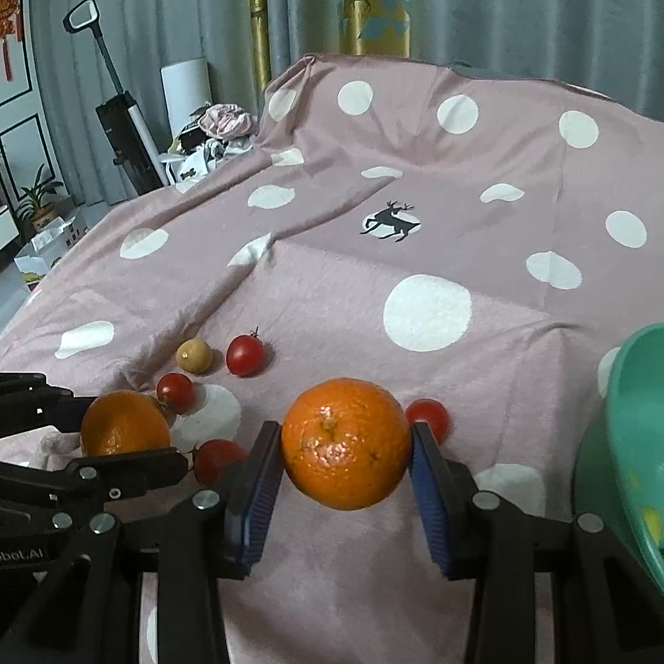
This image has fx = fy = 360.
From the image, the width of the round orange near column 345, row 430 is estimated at 0.04 metres.
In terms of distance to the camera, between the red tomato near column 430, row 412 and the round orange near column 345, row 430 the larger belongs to the red tomato.
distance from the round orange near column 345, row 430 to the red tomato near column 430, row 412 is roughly 0.12 metres
